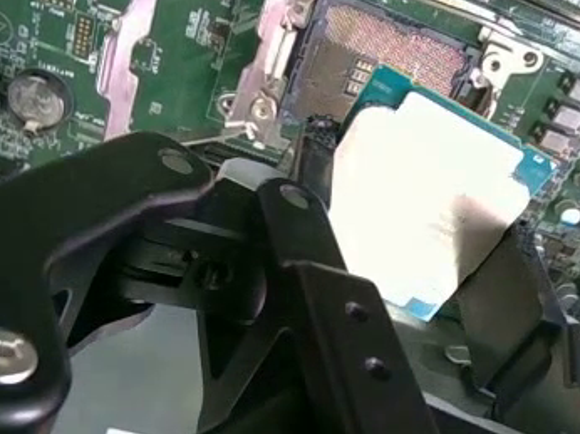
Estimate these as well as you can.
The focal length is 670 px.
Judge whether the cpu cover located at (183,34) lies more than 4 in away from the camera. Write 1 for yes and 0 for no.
1

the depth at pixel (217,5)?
9.1 in

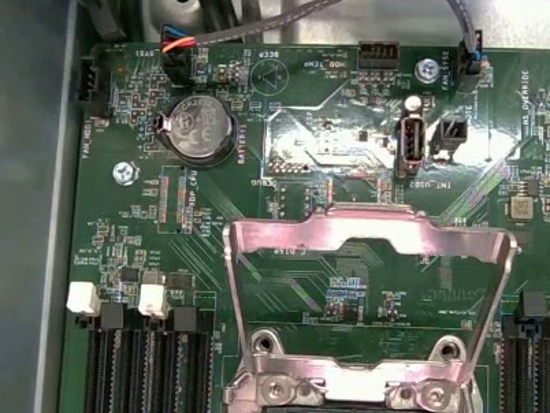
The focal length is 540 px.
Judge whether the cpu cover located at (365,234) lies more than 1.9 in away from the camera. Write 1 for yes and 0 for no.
1

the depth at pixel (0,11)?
5.8 in

